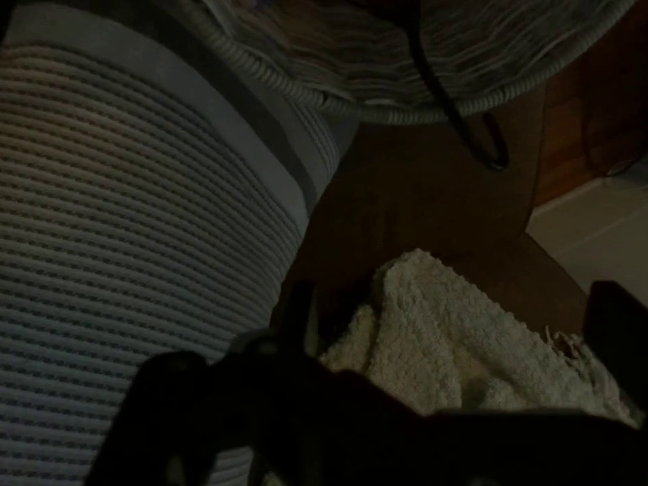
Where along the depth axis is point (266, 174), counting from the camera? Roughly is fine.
That's 41 centimeters.
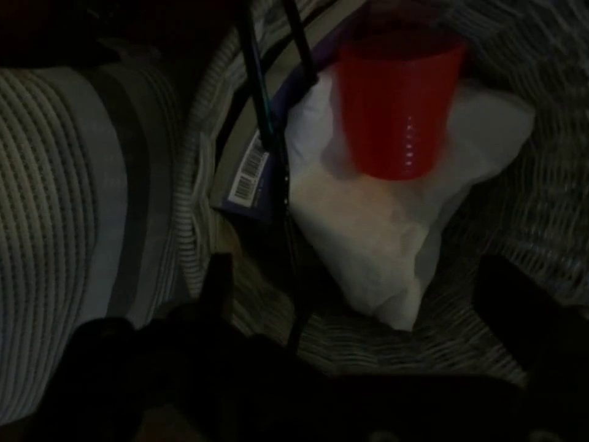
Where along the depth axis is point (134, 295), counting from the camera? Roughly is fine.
That's 36 centimeters.
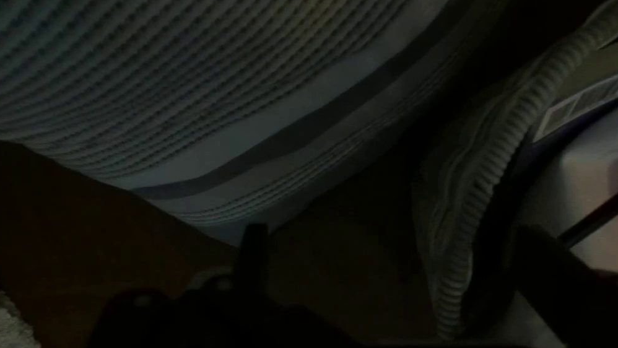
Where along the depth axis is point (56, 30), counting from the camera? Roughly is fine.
That's 17 centimeters.
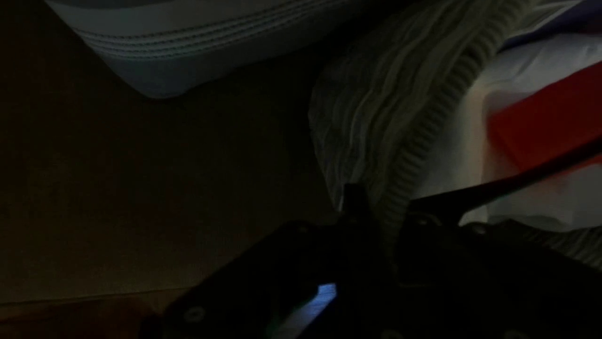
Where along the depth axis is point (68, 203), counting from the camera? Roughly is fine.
That's 38 centimeters.
